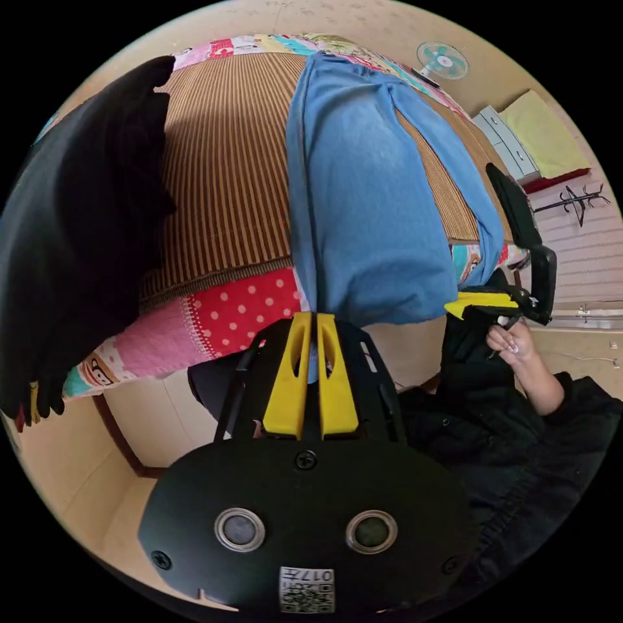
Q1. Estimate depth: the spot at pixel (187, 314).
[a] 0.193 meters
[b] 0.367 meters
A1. a

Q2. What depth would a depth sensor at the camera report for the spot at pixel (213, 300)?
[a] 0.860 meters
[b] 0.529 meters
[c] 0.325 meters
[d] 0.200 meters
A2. d

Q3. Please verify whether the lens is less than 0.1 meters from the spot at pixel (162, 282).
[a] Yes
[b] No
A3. b

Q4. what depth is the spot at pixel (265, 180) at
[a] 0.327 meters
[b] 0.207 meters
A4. b

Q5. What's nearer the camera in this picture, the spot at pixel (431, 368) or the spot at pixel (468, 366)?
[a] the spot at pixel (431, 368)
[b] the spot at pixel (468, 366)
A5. b

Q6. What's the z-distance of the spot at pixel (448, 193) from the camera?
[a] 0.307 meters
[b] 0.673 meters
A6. a

